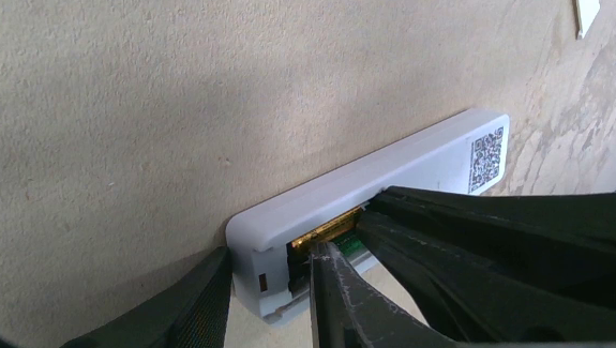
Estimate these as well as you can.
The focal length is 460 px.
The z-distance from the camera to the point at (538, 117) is 29 centimeters.
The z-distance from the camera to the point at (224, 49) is 13 centimeters.
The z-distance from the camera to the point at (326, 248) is 14 centimeters.
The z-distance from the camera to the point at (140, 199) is 12 centimeters.
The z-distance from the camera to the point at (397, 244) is 14 centimeters.
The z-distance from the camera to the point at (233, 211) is 15 centimeters.
